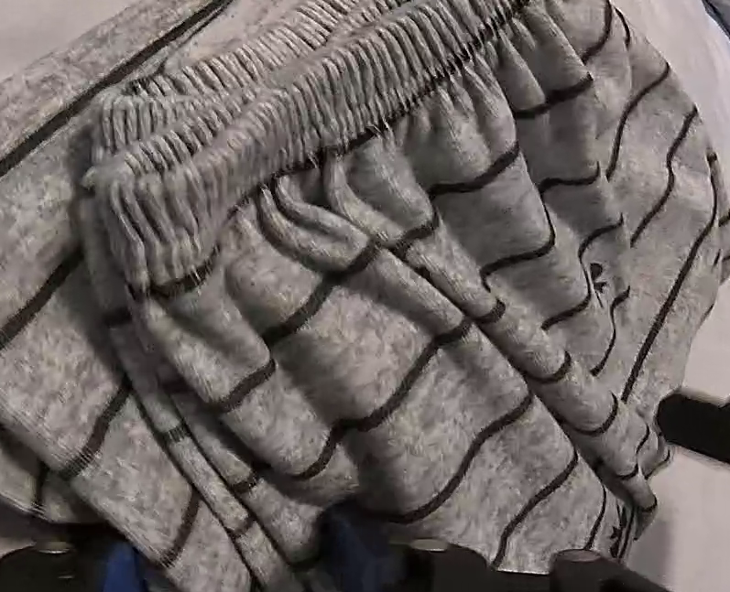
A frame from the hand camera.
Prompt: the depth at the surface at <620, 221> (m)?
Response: I'd estimate 0.201 m.

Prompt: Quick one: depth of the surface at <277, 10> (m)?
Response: Maybe 0.172 m.

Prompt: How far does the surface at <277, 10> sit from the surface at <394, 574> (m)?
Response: Just about 0.143 m.

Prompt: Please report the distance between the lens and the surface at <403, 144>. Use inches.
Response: 6.0 in or so.

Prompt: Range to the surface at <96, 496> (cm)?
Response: It's about 11.7 cm away.

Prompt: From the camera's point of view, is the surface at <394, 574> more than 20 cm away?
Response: No.

